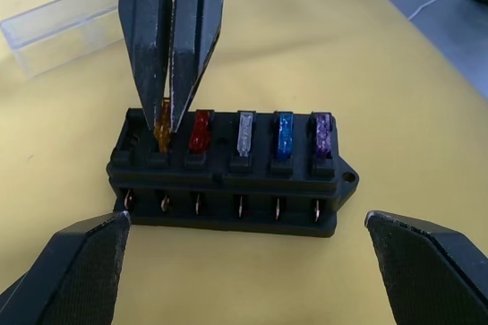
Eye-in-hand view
Suppose a coordinate system puts the red fuse near x=199, y=145 at a higher x than the purple fuse near x=322, y=118. Toward which image side, left or right, does x increase?
[a] right [b] left
[b] left

Horizontally speaking, is the red fuse near x=199, y=145 between the purple fuse near x=322, y=118 and the left edge of the image?
[a] no [b] yes
[b] yes

